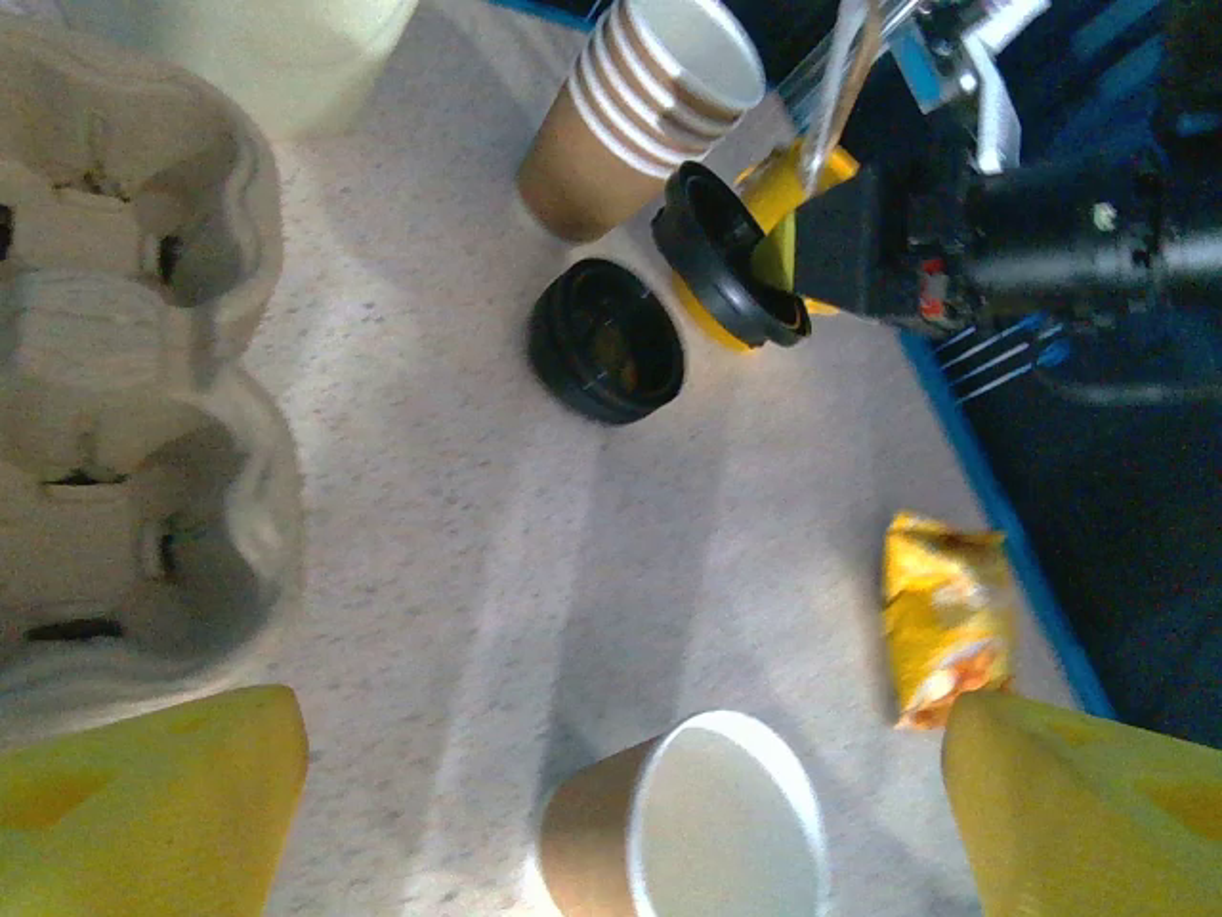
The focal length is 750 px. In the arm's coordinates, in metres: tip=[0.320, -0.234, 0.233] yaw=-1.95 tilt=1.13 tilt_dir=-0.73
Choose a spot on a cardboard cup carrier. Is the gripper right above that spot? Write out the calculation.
Cardboard cup carrier: pixel (115, 383)
Going straight down, the gripper lands at: (237, 832)
Offset right in the picture: about -0.076 m
Offset up in the picture: about 0.104 m
Picture right, in the arm's axes = (cos(yaw), sin(yaw)) = (cos(-1.95), sin(-1.95)) = (-0.370, -0.929)
Picture up, in the arm's axes = (-sin(yaw), cos(yaw)) = (0.929, -0.370)
Move = offset right * picture right + offset up * picture up = -0.076 * (-0.370, -0.929) + 0.104 * (0.929, -0.370) = (0.125, 0.032) m
New position = tip + move = (0.320, -0.234) + (0.125, 0.032) = (0.445, -0.202) m
Distance to move = sqrt(0.125^2 + 0.032^2) = 0.129 m
Lined up (within 0.02 m)? 0.129 >= 0.02, so no
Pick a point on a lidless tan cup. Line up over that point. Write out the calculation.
Lidless tan cup: pixel (707, 845)
Going straight down, the gripper lands at: (237, 832)
Offset right in the picture: about 0.146 m
Offset up in the picture: about 0.000 m
Picture right, in the arm's axes = (cos(yaw), sin(yaw)) = (cos(-1.95), sin(-1.95)) = (-0.370, -0.929)
Picture up, in the arm's axes = (-sin(yaw), cos(yaw)) = (0.929, -0.370)
Move = offset right * picture right + offset up * picture up = 0.146 * (-0.370, -0.929) + 0.000 * (0.929, -0.370) = (-0.054, -0.136) m
New position = tip + move = (0.320, -0.234) + (-0.054, -0.136) = (0.266, -0.370) m
Distance to move = sqrt((-0.054)^2 + (-0.136)^2) = 0.146 m
Lined up to begin with (within 0.02 m)? 0.146 >= 0.02, so no
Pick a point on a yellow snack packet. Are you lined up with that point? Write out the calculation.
Yellow snack packet: pixel (946, 612)
Going straight down, the gripper lands at: (237, 832)
Offset right in the picture: about 0.376 m
Offset up in the picture: about 0.142 m
Picture right, in the arm's axes = (cos(yaw), sin(yaw)) = (cos(-1.95), sin(-1.95)) = (-0.370, -0.929)
Picture up, in the arm's axes = (-sin(yaw), cos(yaw)) = (0.929, -0.370)
Move = offset right * picture right + offset up * picture up = 0.376 * (-0.370, -0.929) + 0.142 * (0.929, -0.370) = (-0.007, -0.402) m
New position = tip + move = (0.320, -0.234) + (-0.007, -0.402) = (0.313, -0.636) m
Distance to move = sqrt((-0.007)^2 + (-0.402)^2) = 0.402 m
Lined up (within 0.02 m)? 0.402 >= 0.02, so no
